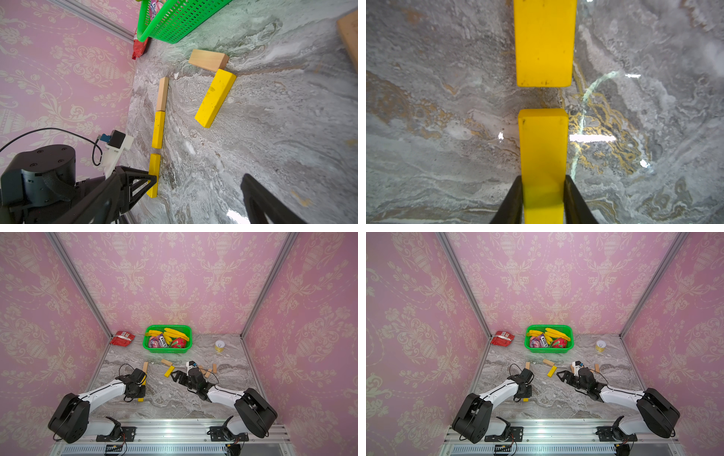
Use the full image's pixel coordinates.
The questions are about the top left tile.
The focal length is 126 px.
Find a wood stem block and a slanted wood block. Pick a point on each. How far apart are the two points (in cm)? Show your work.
Wood stem block: pixel (163, 94), depth ≈ 34.4 cm
Slanted wood block: pixel (208, 60), depth ≈ 23.1 cm
Difference in the image plane ≈ 10.8 cm
Depth difference = 34.4 − 23.1 = 11.3 cm
Total distance = √(difference in the image plane² + depth difference²) = √(10.8² + 11.3²) = 15.6 cm
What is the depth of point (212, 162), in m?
0.20
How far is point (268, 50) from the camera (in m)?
0.17
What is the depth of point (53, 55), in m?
0.51
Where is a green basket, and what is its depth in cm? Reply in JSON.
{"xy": [174, 23], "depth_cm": 27.3}
